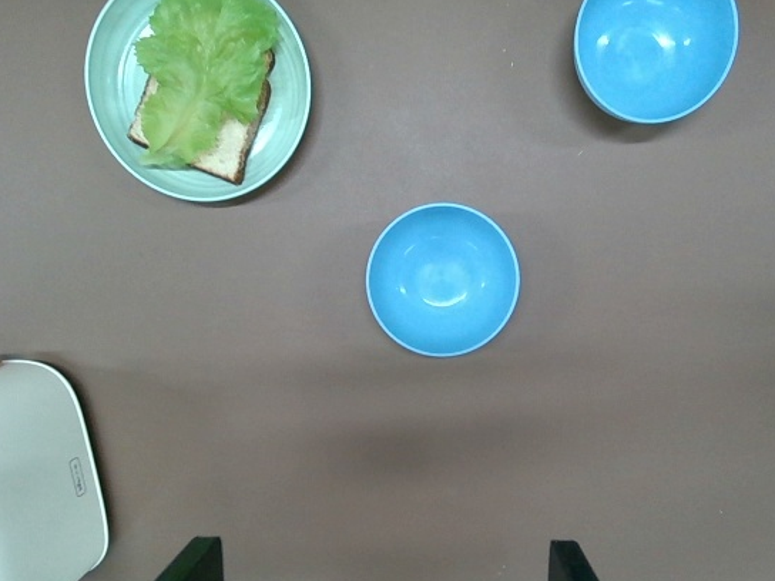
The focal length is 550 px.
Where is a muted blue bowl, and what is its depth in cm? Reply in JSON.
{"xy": [443, 278], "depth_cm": 52.4}
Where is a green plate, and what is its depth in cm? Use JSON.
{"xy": [107, 54], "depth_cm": 49.2}
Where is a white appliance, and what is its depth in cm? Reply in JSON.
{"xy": [20, 494], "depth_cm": 45.4}
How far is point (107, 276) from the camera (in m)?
0.54
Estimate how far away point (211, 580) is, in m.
0.14
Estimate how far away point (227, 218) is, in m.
0.53
